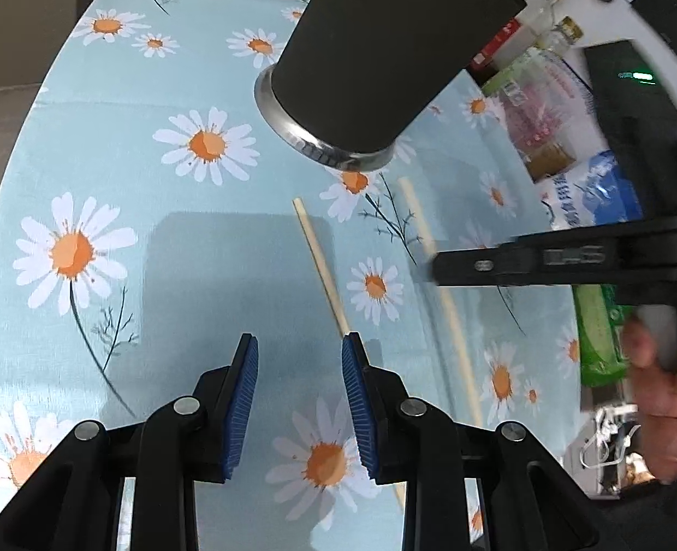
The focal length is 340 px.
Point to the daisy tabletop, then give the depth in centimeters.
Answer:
[93, 157], 13.8 centimeters

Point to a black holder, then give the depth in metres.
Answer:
[388, 42], 0.143 metres

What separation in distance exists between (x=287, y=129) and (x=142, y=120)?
9.4 cm

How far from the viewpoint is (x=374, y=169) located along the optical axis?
240mm

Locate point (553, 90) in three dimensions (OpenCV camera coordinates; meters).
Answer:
(0.258, -0.207, 0.289)

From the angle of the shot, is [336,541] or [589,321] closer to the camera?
[336,541]

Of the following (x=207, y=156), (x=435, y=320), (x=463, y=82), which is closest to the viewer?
(x=207, y=156)

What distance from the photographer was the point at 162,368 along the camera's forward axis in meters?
0.127

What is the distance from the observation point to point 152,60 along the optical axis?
0.177 m

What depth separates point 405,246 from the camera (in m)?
0.226

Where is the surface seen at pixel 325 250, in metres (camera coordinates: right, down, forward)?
(-0.007, -0.014, 0.192)

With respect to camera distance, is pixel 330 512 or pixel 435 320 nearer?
pixel 330 512

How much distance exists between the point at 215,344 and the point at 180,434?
3.14 inches

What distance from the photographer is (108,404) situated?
0.110m

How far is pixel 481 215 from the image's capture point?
0.297 metres

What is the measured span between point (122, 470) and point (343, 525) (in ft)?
0.410

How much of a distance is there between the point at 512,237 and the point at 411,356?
20.2 cm

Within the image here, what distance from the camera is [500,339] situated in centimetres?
24.8

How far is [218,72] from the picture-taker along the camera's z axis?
0.666 feet
